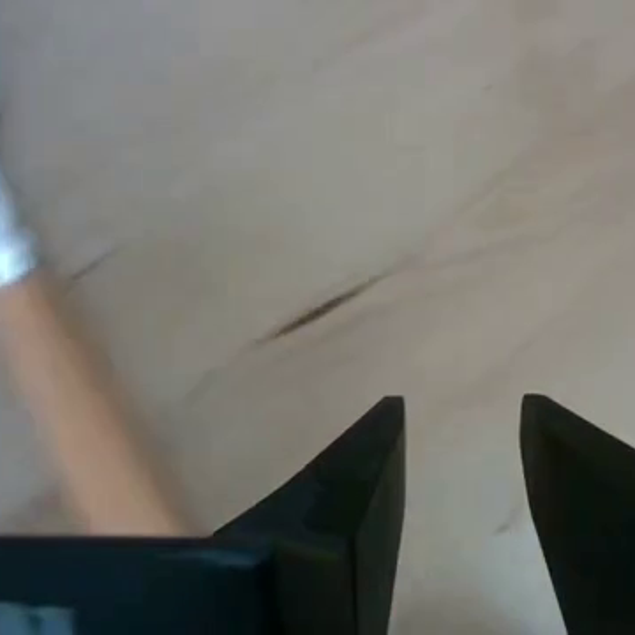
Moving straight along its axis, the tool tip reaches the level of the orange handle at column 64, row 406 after 23 millimetres.
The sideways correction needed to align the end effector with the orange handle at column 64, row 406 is 91 millimetres left.
